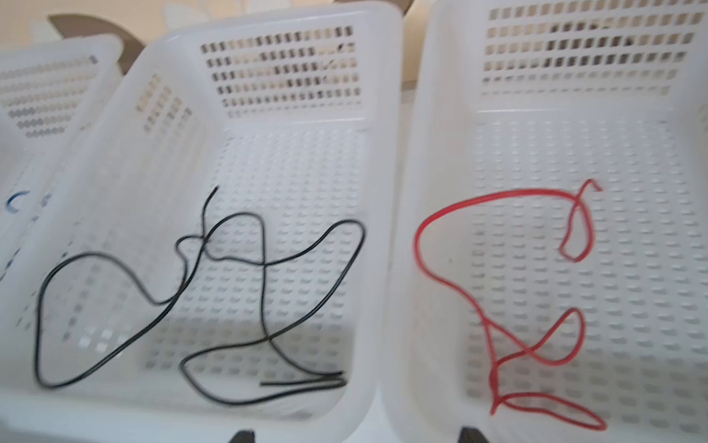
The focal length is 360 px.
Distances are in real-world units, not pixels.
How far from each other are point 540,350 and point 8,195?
2.041 feet

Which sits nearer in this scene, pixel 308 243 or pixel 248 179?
pixel 308 243

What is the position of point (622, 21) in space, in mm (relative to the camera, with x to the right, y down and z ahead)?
(224, -155, 309)

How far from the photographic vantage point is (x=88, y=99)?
34.8cm

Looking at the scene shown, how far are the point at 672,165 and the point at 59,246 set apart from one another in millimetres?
500

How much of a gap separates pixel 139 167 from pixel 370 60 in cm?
24.0

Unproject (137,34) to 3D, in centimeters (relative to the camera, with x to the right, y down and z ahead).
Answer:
(-25.8, -20.7, 44.4)

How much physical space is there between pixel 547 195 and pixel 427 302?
17.9 centimetres

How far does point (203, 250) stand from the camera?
351 millimetres

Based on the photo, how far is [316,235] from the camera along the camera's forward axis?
0.339m

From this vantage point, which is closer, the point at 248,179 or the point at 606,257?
the point at 606,257

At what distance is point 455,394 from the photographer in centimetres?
24.7

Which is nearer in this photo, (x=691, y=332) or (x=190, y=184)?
(x=691, y=332)

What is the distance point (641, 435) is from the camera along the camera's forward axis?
218 millimetres

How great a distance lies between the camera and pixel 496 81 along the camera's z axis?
1.182ft

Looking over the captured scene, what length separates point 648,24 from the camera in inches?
12.09

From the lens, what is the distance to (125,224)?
321 mm

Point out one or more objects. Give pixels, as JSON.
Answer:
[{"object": "black cable", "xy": [181, 292]}]
